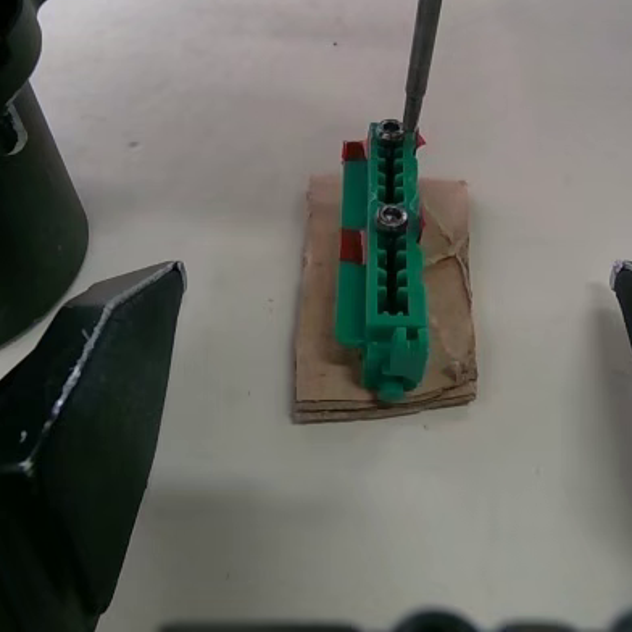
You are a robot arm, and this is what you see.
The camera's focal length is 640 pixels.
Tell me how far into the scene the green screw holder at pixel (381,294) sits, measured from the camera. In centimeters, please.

I'd say 9 centimeters.

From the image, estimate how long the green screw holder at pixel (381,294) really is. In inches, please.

I'd say 2 inches.

